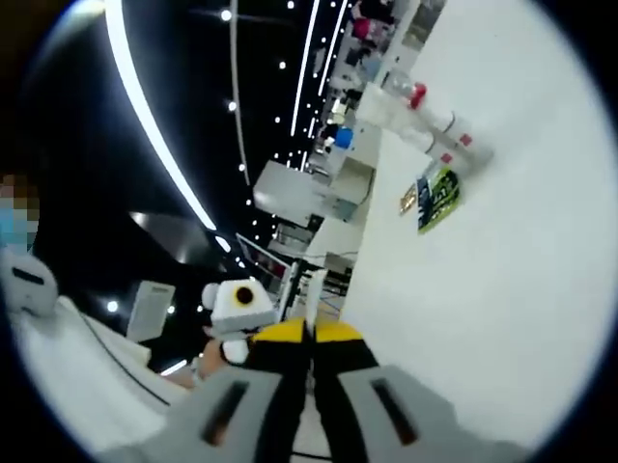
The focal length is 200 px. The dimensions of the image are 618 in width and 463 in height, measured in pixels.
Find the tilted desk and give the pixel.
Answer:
[502, 318]

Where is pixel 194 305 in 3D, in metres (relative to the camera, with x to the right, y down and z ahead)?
(-2.593, 1.694, 3.761)

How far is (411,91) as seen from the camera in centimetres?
18.8

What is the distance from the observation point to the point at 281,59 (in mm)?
3087

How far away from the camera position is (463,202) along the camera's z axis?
0.22 metres

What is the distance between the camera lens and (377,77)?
2.28 m

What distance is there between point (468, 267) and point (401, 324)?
0.477ft

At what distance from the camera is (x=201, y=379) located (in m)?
0.18

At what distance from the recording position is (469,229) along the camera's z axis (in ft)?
0.66

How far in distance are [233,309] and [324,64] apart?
6325 millimetres

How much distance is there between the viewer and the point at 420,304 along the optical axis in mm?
249

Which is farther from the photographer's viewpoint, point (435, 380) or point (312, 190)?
point (312, 190)

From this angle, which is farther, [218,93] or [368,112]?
[218,93]

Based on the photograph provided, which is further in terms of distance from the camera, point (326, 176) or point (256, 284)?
point (326, 176)

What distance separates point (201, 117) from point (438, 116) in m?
3.12

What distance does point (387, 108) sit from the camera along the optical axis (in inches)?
8.95

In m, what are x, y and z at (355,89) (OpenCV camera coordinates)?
(1.235, -3.853, 4.479)

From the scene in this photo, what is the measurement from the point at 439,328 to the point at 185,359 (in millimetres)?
5629
